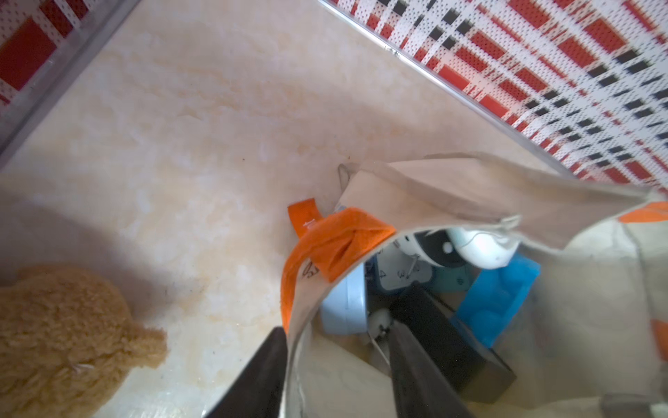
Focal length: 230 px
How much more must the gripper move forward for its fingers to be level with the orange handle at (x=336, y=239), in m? 0.037 m
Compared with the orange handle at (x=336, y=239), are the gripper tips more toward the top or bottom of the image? bottom
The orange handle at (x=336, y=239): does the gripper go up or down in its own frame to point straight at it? up
